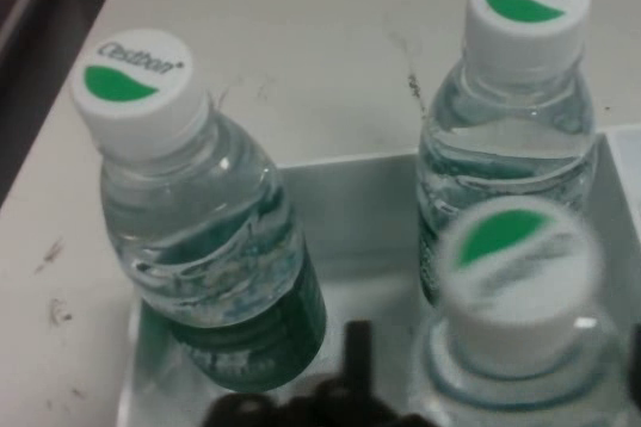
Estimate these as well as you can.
Looking at the bottle @ (208, 241), how wide is it, in centimeters? Digits only. 5.4
Along the viewing direction, how far away is the bottle @ (208, 241), in centimeters? Digits only. 21.6
